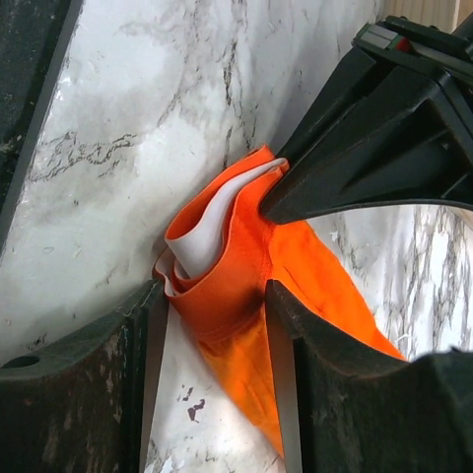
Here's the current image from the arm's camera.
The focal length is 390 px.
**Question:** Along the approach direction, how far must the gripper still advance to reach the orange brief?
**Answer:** around 1.1 cm

